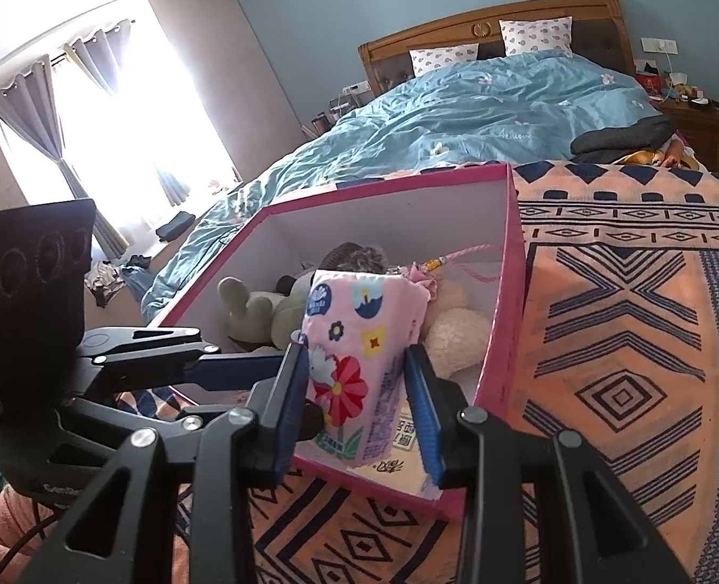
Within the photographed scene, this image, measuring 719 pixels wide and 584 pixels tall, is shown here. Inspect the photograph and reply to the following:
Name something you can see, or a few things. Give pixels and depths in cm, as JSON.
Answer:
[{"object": "cream plush", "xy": [453, 342], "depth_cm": 21.7}, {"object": "pink-rimmed white box", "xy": [394, 235], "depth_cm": 32.3}, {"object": "pink flowered tissue pack", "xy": [351, 342], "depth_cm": 12.5}, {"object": "blue duvet", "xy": [474, 112], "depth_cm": 85.9}]

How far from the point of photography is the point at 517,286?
8.36 inches

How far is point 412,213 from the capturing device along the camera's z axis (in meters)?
0.29

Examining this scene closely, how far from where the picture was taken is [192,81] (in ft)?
6.25

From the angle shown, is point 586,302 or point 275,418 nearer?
point 275,418

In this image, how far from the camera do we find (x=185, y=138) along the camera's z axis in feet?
6.77

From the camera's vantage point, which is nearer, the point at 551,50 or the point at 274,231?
the point at 274,231

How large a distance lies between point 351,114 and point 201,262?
3.939 feet

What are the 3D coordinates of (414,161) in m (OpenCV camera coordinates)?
(0.143, -0.337, 0.805)

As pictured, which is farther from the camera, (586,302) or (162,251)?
(162,251)

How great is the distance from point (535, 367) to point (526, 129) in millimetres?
751

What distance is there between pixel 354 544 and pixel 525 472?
0.560ft

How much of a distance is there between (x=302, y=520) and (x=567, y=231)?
13.88 inches

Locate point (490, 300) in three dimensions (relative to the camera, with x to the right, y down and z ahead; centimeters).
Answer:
(11.5, 0.8, 27.5)

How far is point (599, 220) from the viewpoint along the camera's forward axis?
274mm

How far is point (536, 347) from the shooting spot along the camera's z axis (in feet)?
0.73

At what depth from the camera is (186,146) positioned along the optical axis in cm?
209.1

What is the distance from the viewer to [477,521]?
5.1cm
